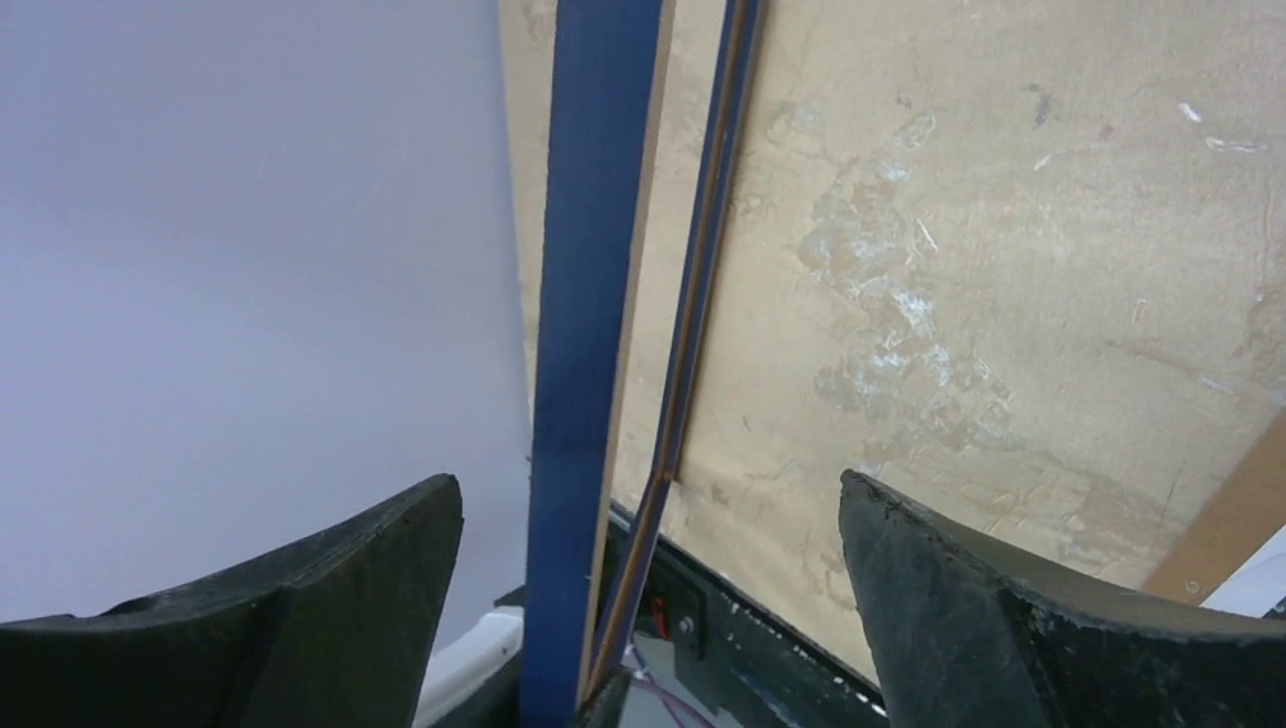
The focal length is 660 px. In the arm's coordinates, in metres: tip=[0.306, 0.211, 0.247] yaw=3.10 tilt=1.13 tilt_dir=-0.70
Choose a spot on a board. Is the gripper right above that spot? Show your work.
Board: at (998, 326)
Where the gripper would land: (1130, 373)
Offset right in the picture ~ -0.057 m
Offset up in the picture ~ 0.011 m
Picture right, in the arm's axes = (cos(yaw), sin(yaw)) = (cos(3.10), sin(3.10)) = (-0.999, 0.042)
Picture up, in the arm's axes = (-sin(yaw), cos(yaw)) = (-0.042, -0.999)
Move = offset right * picture right + offset up * picture up = -0.057 * (-0.999, 0.042) + 0.011 * (-0.042, -0.999) = (0.056, -0.013) m
Goal = tip + move = (0.306, 0.211) + (0.056, -0.013) = (0.362, 0.198) m
Distance to move = sqrt(0.056**2 + (-0.013)**2) = 0.057 m
Lined up (within 0.02 m)? 0.057 >= 0.02, so no
